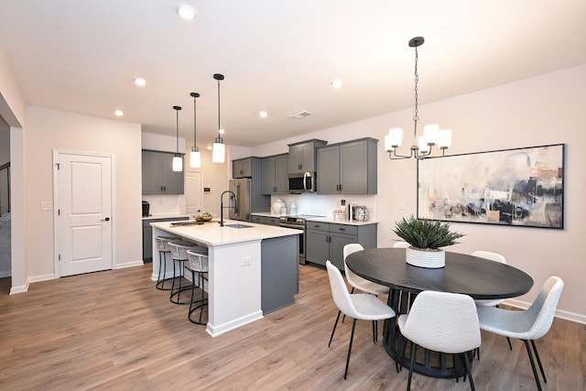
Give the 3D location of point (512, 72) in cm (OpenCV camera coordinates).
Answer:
(234, -131, 286)

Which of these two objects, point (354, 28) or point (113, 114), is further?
point (113, 114)

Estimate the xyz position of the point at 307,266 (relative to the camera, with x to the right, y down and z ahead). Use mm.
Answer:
(262, 1316, 4938)

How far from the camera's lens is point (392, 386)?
1.88m

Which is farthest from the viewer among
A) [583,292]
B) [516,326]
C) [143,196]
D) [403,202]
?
[143,196]

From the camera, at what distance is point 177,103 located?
377 centimetres

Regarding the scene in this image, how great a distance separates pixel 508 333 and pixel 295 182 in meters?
4.26

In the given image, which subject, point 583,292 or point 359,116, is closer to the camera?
point 583,292

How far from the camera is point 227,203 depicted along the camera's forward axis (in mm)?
7340

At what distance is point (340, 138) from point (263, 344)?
3.81m

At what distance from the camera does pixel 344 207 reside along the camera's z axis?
502 centimetres

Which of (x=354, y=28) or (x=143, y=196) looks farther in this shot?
(x=143, y=196)

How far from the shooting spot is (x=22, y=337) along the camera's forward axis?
249 cm

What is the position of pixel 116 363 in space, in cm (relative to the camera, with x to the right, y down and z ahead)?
(-140, 133, 213)

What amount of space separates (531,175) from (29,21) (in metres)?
4.86

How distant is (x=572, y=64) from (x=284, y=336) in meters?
3.93

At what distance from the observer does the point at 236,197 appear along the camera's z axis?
22.1 feet

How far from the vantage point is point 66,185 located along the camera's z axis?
4.26 m

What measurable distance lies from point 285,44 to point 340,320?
2.75 m

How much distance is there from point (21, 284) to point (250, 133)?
4.26m

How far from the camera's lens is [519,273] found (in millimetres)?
1992

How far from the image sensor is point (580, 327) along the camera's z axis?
2.68 m

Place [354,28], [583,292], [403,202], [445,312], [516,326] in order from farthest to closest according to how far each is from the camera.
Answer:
[403,202]
[583,292]
[354,28]
[516,326]
[445,312]
